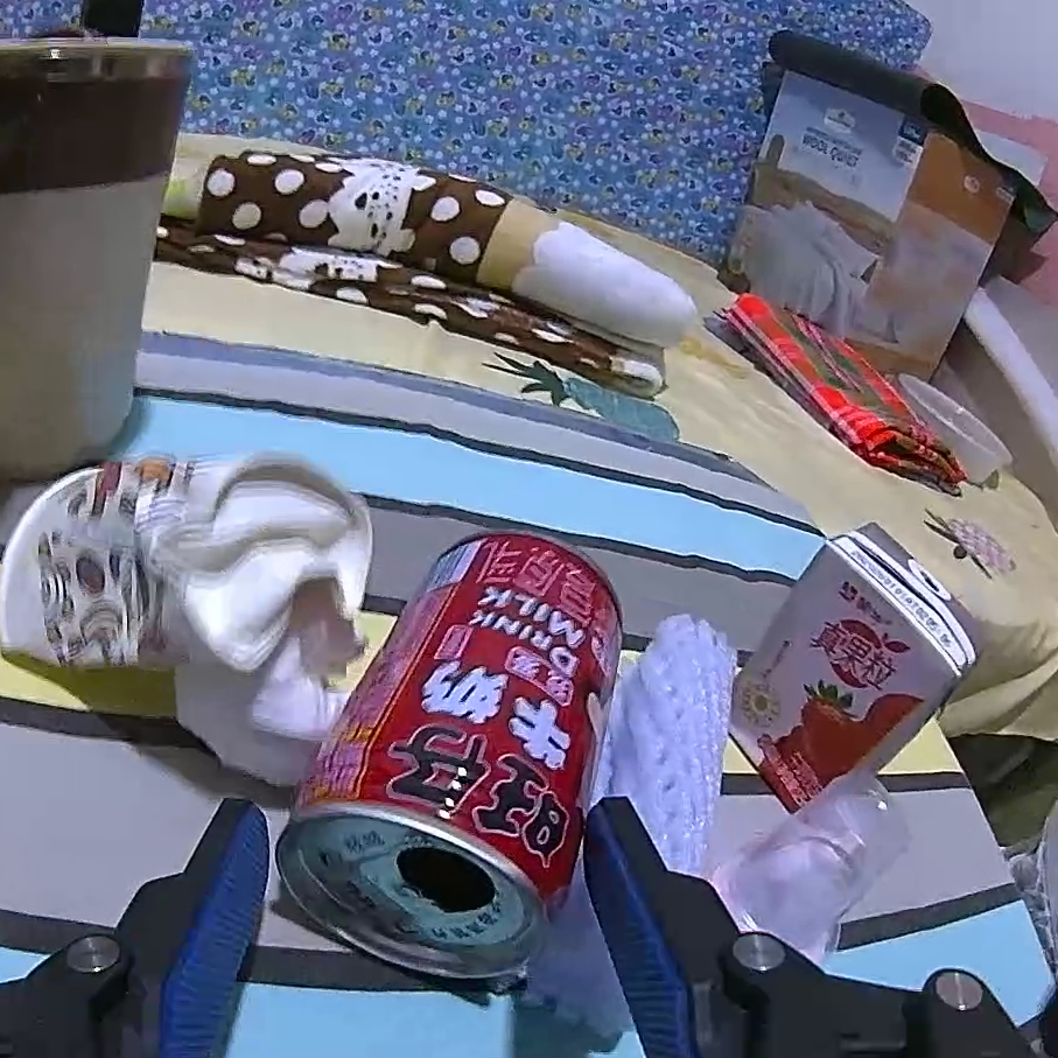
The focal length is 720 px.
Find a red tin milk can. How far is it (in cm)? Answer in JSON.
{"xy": [459, 778], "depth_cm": 10.5}
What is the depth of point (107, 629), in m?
0.134
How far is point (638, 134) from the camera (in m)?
1.075
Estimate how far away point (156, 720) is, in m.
0.155
